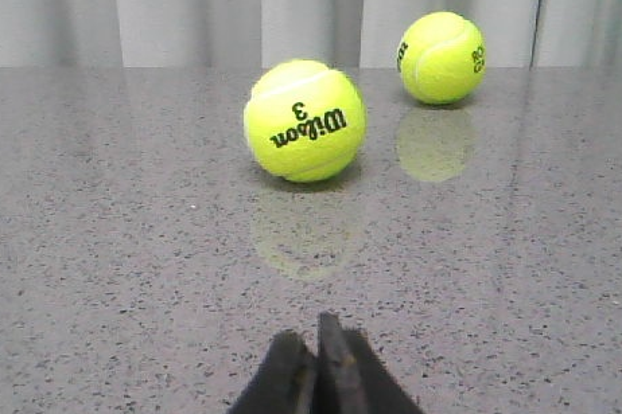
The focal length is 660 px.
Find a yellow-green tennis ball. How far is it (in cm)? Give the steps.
Pixel: (306, 120)
Edges: (249, 100), (361, 143)
Size in the image = sqrt((361 - 249)^2 + (143 - 100)^2) = 120 px
Physical size ≈ 7.0 cm
Depth = focal length * physical size / size in the image = 660 * 7.0 / 120 = 38.5 cm
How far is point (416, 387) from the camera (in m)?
0.230
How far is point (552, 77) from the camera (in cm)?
61.5
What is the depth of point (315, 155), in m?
0.368
